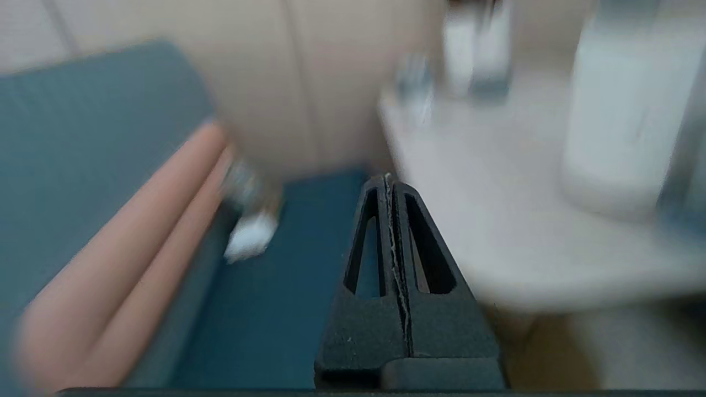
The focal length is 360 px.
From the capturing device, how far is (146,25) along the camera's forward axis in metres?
1.246

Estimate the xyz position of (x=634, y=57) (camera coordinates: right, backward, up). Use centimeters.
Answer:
(35.9, -45.2, 18.6)

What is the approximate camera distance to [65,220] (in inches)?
26.88

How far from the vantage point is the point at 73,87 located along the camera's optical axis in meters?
0.780

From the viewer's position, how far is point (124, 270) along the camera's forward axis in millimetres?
694

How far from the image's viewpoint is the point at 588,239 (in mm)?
516

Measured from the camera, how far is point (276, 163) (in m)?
1.585

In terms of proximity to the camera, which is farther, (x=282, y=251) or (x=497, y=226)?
(x=282, y=251)

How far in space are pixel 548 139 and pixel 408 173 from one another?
32.2 centimetres

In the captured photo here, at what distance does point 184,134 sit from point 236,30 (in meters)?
0.450

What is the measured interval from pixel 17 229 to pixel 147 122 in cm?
48.3

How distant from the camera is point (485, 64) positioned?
45.34 inches

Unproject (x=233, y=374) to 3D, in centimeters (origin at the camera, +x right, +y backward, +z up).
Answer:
(-26.0, -77.2, -37.2)

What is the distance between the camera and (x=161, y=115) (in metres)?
1.052

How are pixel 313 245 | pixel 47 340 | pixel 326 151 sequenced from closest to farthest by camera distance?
1. pixel 47 340
2. pixel 313 245
3. pixel 326 151

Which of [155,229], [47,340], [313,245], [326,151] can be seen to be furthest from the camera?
[326,151]

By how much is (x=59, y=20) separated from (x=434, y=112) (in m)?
1.283

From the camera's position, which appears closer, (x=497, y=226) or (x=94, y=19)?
(x=497, y=226)

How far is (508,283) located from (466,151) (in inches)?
17.23

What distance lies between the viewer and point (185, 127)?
45.57 inches

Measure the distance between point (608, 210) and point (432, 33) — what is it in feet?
3.426

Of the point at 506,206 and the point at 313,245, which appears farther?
the point at 313,245

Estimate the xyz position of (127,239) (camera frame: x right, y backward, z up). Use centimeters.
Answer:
(-46.7, -73.5, -7.5)
